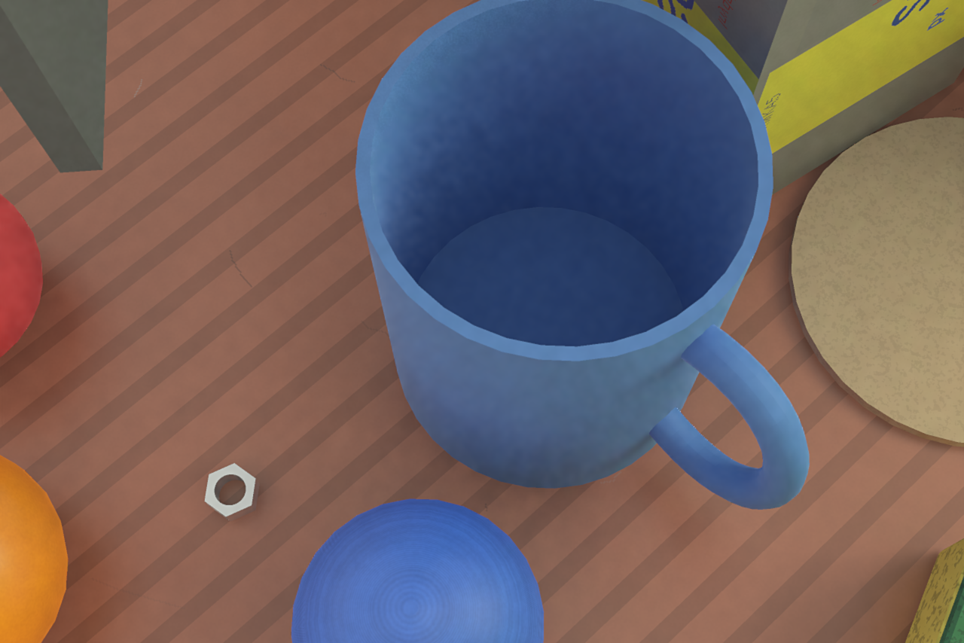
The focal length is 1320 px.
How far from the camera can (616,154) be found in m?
0.347

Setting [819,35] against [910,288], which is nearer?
[819,35]

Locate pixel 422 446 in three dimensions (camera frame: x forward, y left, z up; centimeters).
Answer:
(36.8, 1.6, -3.5)

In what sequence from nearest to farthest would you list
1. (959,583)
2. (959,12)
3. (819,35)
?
(819,35)
(959,583)
(959,12)

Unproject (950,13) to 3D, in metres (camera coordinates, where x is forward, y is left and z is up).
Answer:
(0.343, -0.122, 0.080)

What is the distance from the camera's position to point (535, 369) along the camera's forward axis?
0.868 feet

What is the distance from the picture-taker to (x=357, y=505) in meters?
0.362

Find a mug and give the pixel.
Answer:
(572, 241)

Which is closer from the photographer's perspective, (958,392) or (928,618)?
(928,618)

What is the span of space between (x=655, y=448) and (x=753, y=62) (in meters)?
0.116

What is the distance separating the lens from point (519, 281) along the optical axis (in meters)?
0.380

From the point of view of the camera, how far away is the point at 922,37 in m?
0.347

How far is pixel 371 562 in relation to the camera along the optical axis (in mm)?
299

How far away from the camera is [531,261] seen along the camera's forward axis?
382mm

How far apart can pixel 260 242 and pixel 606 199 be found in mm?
103

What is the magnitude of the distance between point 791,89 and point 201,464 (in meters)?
0.187

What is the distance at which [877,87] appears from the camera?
1.188ft
